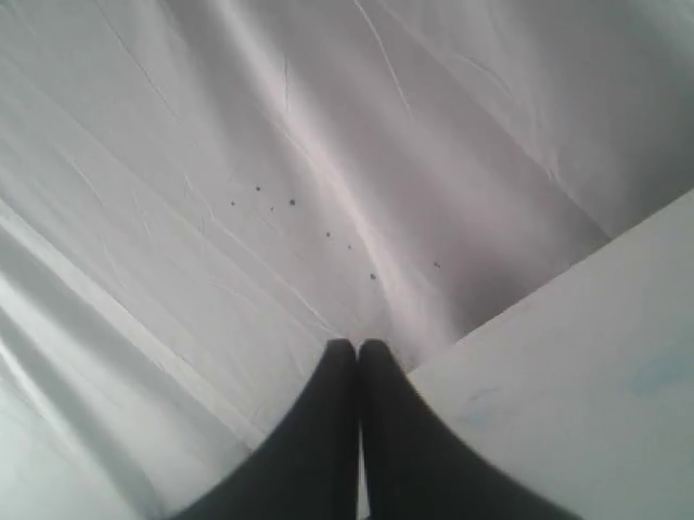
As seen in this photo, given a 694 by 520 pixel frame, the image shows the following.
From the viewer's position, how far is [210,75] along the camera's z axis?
876 mm

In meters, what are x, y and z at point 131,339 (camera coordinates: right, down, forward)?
(-0.447, 0.219, 1.125)

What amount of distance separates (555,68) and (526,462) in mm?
507

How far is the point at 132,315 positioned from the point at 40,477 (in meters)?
0.582

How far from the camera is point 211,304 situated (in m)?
1.047

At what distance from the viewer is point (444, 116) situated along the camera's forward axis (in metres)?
0.800

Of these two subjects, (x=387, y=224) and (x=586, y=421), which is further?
(x=387, y=224)

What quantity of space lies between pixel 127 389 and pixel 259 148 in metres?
0.644

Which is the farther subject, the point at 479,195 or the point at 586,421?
the point at 479,195

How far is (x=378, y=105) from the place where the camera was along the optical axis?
82.2 centimetres

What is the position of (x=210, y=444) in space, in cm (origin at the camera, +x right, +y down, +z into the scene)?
(-29.7, 46.3, 118.8)

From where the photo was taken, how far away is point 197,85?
0.888 m

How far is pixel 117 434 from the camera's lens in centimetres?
123.1

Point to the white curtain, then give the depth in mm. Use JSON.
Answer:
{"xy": [217, 163], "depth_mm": 933}

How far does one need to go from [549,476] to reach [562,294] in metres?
0.312

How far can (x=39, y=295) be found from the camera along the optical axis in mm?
1129

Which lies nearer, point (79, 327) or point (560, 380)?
point (560, 380)

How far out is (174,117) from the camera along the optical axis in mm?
920
